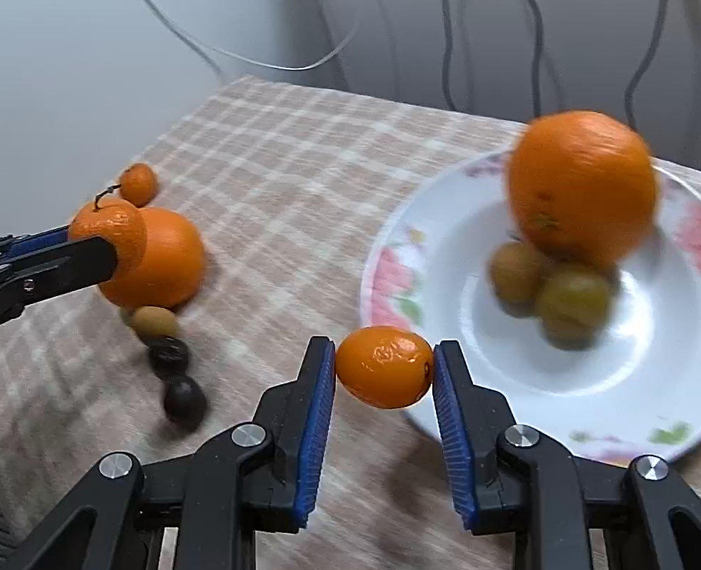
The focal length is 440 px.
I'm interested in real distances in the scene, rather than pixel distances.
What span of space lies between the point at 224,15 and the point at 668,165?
1.619ft

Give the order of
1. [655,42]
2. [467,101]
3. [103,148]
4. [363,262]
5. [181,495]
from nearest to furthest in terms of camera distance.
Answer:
[181,495] → [363,262] → [655,42] → [103,148] → [467,101]

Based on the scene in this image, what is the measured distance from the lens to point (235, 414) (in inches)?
8.19

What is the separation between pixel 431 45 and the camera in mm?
480

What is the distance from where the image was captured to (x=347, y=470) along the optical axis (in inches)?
6.93

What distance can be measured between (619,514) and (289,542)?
5.48 inches

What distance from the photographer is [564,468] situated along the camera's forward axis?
0.069m

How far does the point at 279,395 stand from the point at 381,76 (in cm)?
57.4

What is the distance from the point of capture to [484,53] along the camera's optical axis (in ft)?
1.456

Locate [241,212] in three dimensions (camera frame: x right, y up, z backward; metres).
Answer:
(-0.079, 0.052, -0.310)

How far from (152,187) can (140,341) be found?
164mm

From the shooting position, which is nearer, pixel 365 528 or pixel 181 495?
pixel 181 495

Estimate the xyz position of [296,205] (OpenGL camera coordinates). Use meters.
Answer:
(-0.037, 0.054, -0.297)

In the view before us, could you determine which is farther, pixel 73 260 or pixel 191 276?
pixel 191 276

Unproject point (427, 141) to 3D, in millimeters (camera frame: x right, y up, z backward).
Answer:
(56, 104, -304)

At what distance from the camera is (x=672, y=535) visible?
0.048 metres

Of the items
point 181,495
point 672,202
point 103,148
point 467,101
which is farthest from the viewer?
point 467,101

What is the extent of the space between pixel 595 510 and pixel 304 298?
0.197m

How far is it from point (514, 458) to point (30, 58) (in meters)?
0.481

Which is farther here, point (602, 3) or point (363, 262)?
point (602, 3)

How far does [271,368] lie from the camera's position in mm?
222

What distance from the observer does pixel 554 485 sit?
2.58 inches

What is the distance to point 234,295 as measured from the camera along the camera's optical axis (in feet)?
0.856
